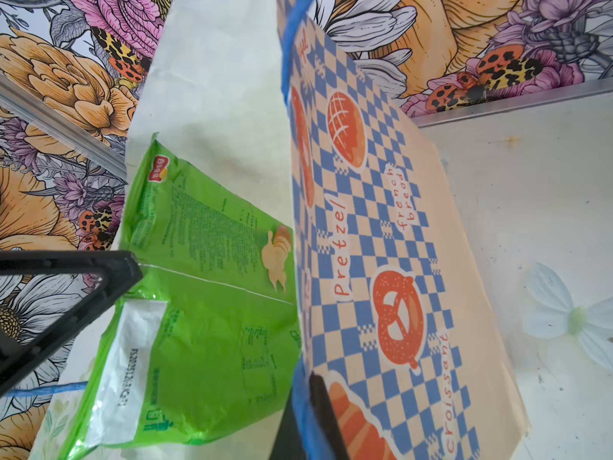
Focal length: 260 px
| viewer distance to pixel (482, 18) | 34.3 centimeters. |
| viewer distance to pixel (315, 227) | 11.5 centimeters. |
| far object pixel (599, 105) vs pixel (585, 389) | Pixel (599, 105). |
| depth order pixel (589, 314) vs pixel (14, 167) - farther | Pixel (14, 167). |
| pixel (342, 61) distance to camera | 16.7 centimeters. |
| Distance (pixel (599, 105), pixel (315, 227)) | 48.6 centimeters. |
